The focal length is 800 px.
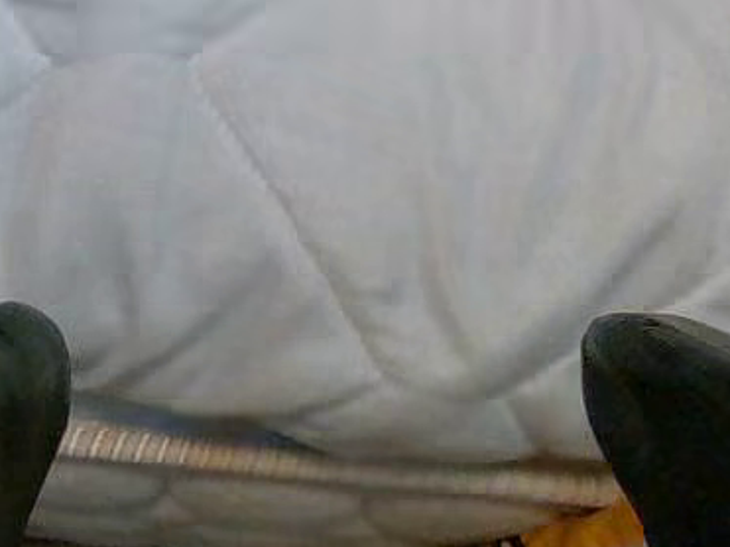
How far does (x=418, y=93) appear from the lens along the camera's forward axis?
19.0 centimetres

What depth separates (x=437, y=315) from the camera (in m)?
0.189

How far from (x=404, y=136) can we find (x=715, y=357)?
0.115 metres

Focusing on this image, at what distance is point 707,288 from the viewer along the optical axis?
0.671 ft

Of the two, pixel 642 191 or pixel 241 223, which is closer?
pixel 241 223

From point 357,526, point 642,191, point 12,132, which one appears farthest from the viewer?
point 357,526

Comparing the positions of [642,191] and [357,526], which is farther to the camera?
[357,526]

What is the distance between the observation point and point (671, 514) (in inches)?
3.47

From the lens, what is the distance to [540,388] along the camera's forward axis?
20.2 cm

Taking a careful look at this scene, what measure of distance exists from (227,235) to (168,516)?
117mm

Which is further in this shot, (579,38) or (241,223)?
(579,38)

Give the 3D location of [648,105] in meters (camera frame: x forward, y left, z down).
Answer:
(0.204, -0.068, -0.041)

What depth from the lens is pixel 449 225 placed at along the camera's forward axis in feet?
0.616

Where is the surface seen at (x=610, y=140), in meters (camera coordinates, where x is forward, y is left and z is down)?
(0.199, -0.058, -0.032)

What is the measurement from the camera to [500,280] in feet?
0.627

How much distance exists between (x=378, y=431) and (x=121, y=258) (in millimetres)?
77

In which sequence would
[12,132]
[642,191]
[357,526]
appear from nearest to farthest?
[12,132], [642,191], [357,526]

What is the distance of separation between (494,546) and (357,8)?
0.200 m

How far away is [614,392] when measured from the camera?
3.88 inches

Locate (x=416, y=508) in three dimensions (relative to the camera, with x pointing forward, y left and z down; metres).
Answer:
(0.250, -0.015, 0.072)

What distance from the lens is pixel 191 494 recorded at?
0.768 feet

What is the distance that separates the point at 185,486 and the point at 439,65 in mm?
136

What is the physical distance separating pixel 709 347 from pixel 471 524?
201 mm
